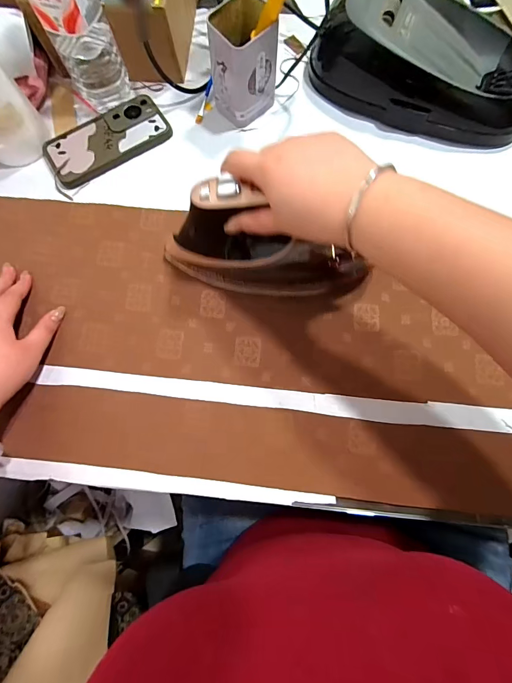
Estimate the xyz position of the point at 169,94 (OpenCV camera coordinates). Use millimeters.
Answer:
(-122, -351, 491)

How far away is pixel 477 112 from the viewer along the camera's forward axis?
16.34 inches

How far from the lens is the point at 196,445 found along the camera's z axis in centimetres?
39.8

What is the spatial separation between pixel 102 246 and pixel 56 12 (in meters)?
0.246

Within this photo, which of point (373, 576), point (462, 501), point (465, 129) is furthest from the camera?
point (465, 129)

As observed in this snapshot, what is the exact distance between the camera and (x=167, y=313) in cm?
42.2

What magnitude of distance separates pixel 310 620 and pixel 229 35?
0.580 metres

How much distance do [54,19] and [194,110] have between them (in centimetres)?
17.2

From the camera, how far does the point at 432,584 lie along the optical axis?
22.2cm

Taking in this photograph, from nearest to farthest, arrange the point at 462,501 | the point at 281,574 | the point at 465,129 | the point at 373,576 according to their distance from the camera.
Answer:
the point at 373,576 < the point at 281,574 < the point at 462,501 < the point at 465,129

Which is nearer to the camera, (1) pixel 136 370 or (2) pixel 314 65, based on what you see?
(1) pixel 136 370

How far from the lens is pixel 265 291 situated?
0.421m

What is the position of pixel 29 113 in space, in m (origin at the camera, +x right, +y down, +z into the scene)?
(-0.285, -0.287, 0.444)

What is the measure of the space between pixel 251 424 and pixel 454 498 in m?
0.225

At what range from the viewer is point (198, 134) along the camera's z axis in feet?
1.571

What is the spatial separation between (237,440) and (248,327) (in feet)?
0.417

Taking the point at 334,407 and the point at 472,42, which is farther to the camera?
the point at 472,42

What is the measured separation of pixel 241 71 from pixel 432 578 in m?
0.518

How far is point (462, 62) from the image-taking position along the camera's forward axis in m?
0.437

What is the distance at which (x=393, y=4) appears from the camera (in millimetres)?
403

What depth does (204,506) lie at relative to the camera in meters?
0.521

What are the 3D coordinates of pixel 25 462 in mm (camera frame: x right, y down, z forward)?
(-245, 129, 393)

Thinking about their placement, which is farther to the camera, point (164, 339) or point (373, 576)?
point (164, 339)
